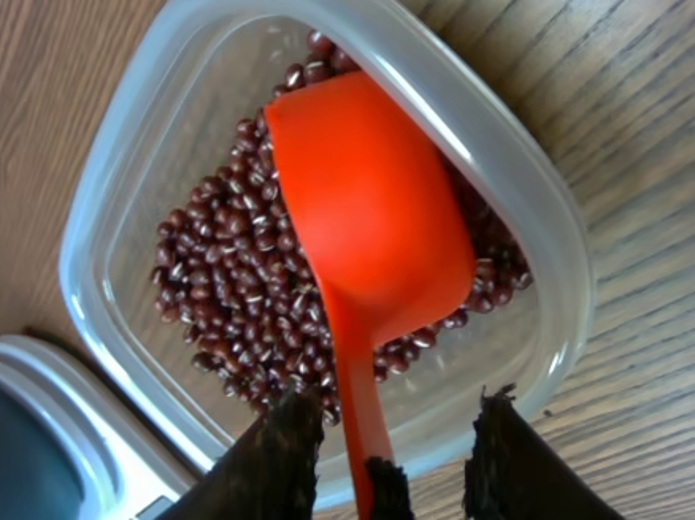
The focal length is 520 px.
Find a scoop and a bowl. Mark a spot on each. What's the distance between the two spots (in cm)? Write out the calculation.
Scoop: pixel (378, 221), depth ≈ 11.4 cm
Bowl: pixel (222, 30), depth ≈ 10.9 cm
Offset across the image ≈ 5.2 cm
Depth offset = 11.4 - 10.9 = 0.5 cm
Straight-line distance = sqrt(offset across the image^2 + depth offset^2) = sqrt(5.2^2 + 0.5^2) = 5.2 cm
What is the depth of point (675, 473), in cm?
18.8
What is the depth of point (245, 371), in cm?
18.5
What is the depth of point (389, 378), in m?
0.18
